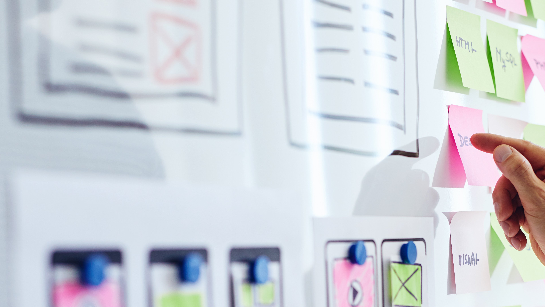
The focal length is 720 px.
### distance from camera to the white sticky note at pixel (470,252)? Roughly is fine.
62cm, roughly.

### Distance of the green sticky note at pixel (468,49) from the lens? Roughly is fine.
It's 62cm away.

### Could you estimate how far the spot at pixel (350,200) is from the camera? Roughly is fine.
Approximately 53cm.

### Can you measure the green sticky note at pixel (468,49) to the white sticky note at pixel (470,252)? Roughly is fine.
The distance is about 17cm.

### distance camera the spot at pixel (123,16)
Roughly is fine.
Maybe 43cm.

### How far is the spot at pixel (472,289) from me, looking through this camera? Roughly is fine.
Close to 62cm.

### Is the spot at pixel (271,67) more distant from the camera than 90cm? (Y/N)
N

